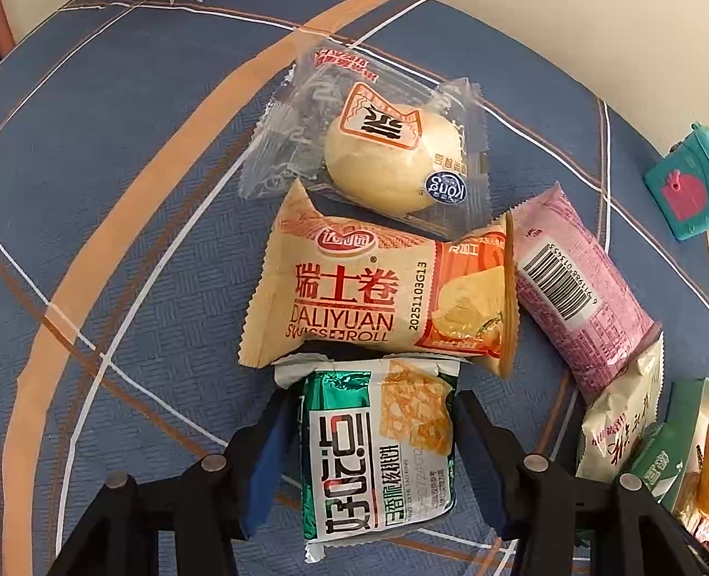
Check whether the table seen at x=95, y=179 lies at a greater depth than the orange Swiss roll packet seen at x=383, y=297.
yes

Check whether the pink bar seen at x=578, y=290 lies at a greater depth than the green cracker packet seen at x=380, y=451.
yes

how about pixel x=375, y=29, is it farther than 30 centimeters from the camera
no

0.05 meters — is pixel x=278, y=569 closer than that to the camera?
no

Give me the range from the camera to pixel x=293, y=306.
around 10.4 centimeters

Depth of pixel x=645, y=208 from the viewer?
around 19.5 centimeters

